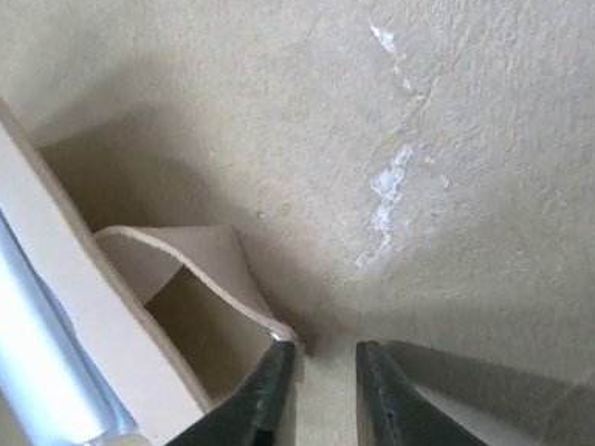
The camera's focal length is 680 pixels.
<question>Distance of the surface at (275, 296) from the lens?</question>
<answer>16.5 centimetres</answer>
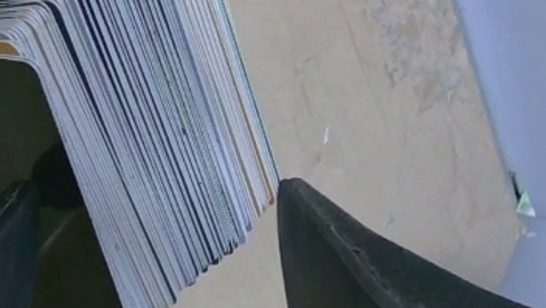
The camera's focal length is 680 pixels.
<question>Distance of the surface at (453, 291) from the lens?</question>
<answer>9.0 centimetres</answer>
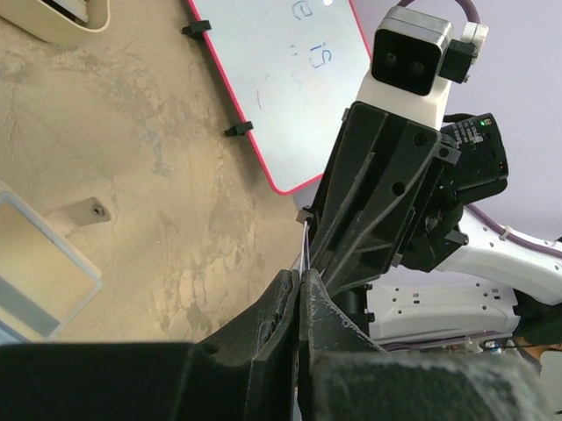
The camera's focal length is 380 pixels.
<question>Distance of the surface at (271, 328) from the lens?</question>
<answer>8.6 centimetres</answer>
